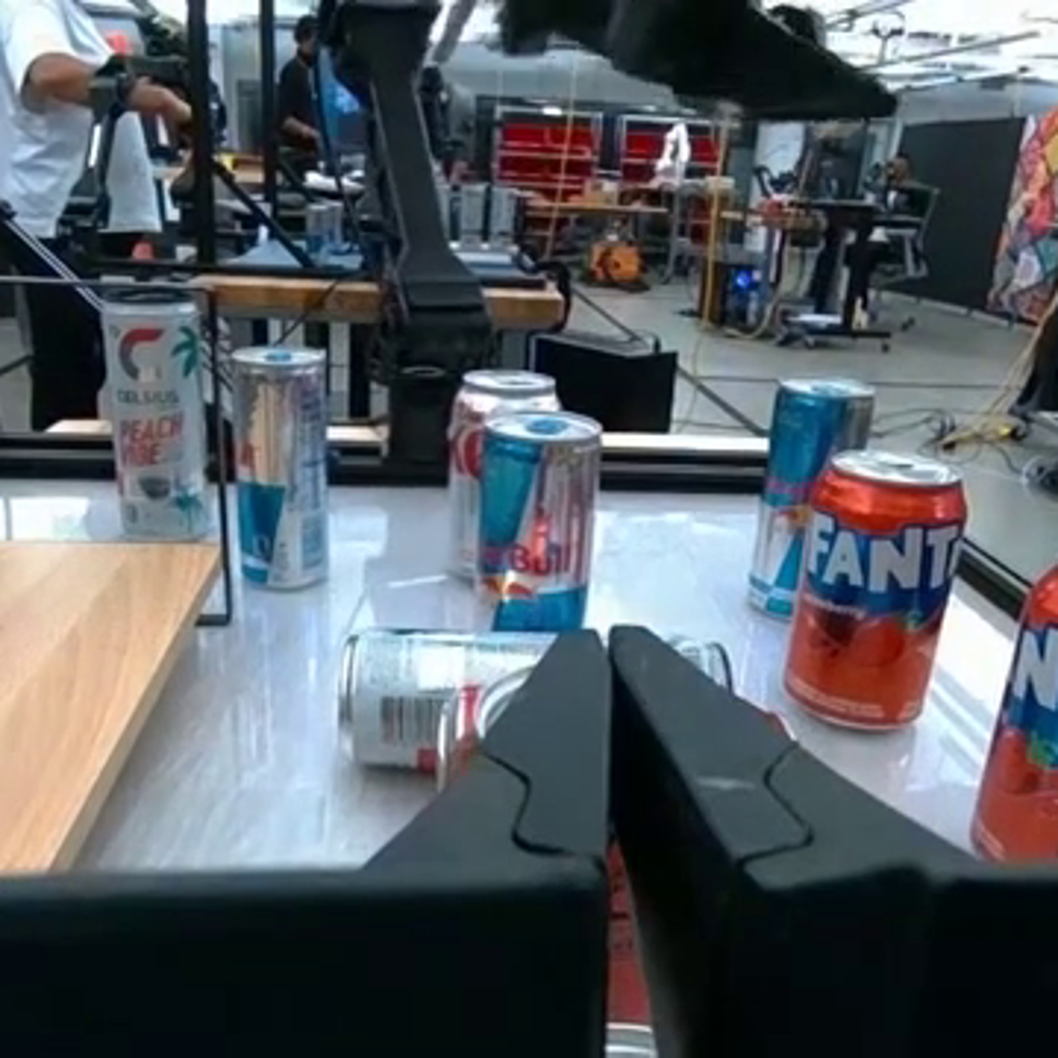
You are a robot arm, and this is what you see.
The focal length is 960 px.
To push the silver can at column 277, row 371 out of the shot without it ever being centred, should the camera turn right or left?
A. left B. right

B

From the camera's view, is it untrue that the red Fanta can at column 891, row 498 is not to the left of the pale can at column 151, row 336?
A. yes B. no

B

With y measured upward from the image's bottom edge, is the y of the pale can at column 151, row 336 greater than the y of the red Fanta can at column 891, row 498?
A. no B. yes

B

If the red Fanta can at column 891, row 498 were nudged slightly to the left from the camera's view, would the red Fanta can at column 891, row 498 and the silver can at column 277, row 371 end up closer together or further apart?
A. closer together B. further apart

A

